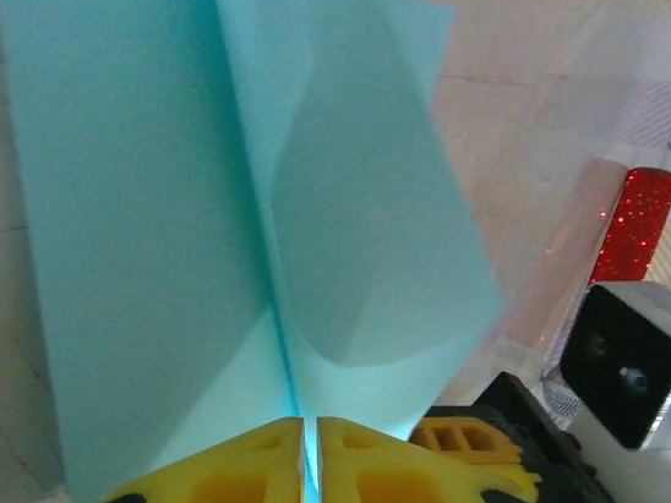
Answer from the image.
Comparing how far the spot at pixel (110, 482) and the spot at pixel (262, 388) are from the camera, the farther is the spot at pixel (262, 388).
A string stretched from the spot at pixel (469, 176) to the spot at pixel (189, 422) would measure 129mm.
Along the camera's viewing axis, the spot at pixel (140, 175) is 77mm out.
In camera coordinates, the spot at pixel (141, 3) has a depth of 69mm.
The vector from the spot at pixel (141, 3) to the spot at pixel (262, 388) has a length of 89mm.
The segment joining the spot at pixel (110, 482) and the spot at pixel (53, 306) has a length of 43mm.
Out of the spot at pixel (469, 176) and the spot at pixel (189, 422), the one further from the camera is the spot at pixel (469, 176).
